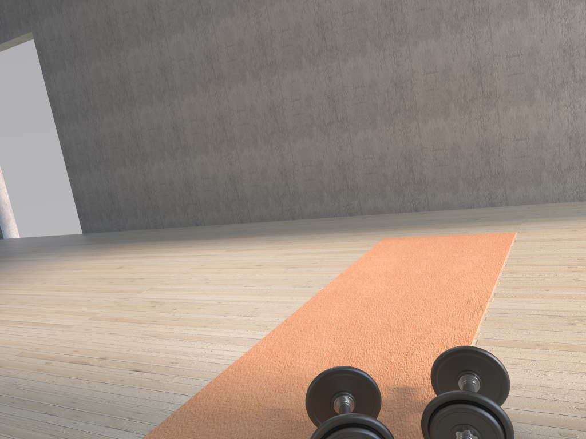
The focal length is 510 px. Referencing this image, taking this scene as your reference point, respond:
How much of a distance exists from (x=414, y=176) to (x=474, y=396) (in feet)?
8.66

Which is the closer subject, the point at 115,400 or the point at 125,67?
the point at 115,400

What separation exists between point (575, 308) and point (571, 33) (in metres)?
1.92

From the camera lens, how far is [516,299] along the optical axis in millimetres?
1800

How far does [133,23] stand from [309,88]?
1.77 metres

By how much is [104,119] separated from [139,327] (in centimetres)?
316

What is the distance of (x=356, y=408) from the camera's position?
117cm

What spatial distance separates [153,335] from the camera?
6.76 ft

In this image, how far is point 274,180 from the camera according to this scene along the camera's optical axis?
404 centimetres

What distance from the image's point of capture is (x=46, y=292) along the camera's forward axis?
3086 millimetres

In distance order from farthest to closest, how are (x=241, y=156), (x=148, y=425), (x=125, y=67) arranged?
1. (x=125, y=67)
2. (x=241, y=156)
3. (x=148, y=425)

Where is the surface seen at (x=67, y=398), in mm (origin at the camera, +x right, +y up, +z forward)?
(-730, -578, 1640)

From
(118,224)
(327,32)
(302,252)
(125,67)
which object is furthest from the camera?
(118,224)

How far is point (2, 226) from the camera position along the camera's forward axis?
6055 mm

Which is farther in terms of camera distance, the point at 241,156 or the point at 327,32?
the point at 241,156

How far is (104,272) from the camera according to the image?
3.34 metres

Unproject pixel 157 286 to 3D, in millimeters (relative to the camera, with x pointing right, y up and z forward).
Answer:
(-745, -367, 2793)

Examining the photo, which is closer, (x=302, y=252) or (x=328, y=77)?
(x=302, y=252)

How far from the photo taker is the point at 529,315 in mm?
1662

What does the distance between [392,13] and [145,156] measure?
2.53 m

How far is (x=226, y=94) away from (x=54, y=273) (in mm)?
1871

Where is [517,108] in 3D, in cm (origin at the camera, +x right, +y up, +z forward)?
(137, 68, 309)

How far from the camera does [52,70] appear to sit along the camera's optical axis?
4959mm
